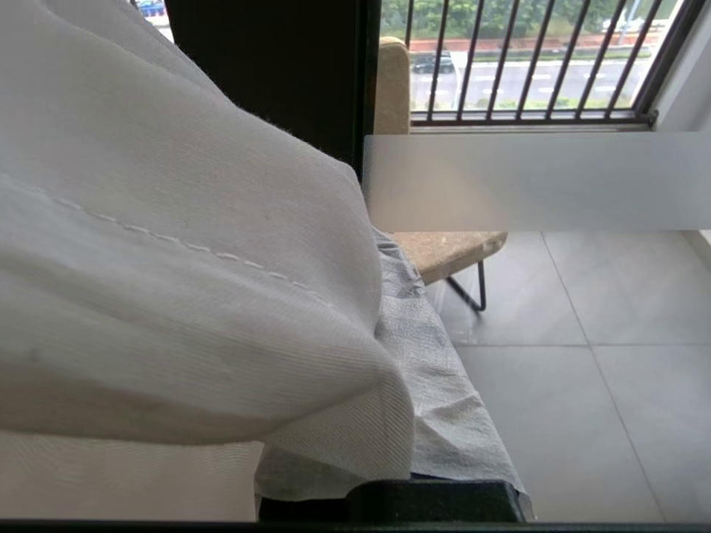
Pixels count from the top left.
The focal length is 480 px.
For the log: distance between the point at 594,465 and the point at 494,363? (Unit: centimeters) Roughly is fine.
37
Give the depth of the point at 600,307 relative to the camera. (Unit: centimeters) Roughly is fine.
169
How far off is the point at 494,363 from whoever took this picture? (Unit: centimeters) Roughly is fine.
156
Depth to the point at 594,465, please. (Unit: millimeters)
1366
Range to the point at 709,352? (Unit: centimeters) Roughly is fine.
159
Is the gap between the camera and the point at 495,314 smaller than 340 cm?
Yes
